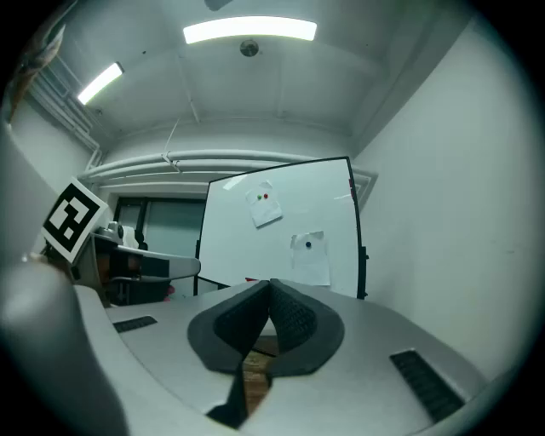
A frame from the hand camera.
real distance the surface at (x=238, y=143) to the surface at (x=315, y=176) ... 1.6 m
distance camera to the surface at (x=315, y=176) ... 0.8 m
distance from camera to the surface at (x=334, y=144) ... 2.0 m
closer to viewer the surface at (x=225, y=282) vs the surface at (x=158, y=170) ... The surface at (x=225, y=282)
